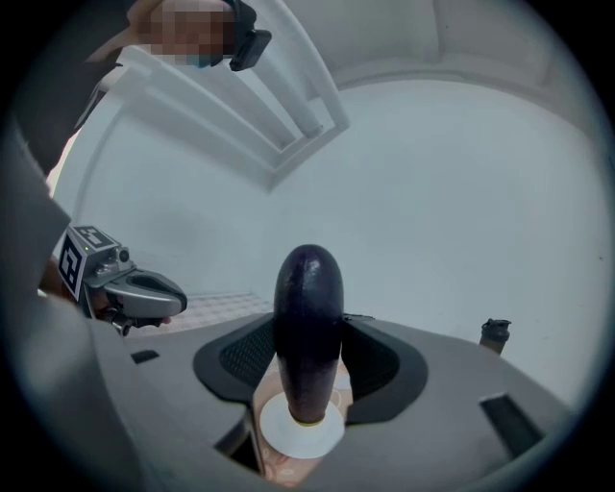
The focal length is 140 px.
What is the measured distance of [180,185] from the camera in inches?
19.97

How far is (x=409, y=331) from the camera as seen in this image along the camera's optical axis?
0.06 m

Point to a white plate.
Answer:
(301, 433)

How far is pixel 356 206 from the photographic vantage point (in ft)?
2.12

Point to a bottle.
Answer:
(496, 334)

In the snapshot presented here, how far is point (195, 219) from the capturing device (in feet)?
1.96

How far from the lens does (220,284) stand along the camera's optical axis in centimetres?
73.9

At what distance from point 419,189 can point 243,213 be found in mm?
923

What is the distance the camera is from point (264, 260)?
0.88 m

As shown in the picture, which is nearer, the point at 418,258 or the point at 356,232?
the point at 418,258

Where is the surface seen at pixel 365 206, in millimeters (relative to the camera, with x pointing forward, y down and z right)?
(625, -172, 262)

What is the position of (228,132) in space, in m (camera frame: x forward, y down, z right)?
(0.638, -0.632, -0.454)

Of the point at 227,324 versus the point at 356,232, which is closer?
the point at 227,324

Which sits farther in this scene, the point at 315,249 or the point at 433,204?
the point at 433,204

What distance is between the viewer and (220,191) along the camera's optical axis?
0.68 metres

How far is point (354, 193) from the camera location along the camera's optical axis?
0.66 meters

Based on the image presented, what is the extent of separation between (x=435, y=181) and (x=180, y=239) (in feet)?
3.87

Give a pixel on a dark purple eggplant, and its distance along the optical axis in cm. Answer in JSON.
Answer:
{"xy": [309, 318], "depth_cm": 8.7}

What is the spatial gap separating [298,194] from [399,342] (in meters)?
0.85

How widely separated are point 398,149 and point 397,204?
302 millimetres
